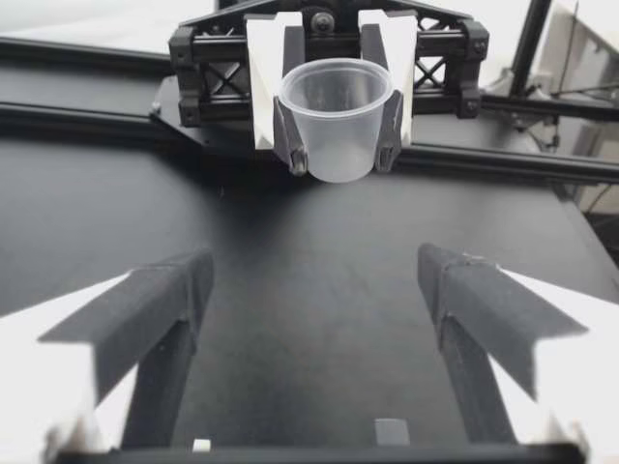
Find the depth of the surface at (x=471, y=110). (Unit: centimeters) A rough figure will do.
About 30 cm.
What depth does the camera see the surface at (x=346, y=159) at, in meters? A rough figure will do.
About 0.22 m.
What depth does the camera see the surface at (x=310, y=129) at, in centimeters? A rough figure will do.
About 21 cm.
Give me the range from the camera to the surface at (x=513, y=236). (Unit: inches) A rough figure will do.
About 21 in.
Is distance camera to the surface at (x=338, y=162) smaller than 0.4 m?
Yes.
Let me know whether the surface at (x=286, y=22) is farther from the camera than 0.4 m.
No.
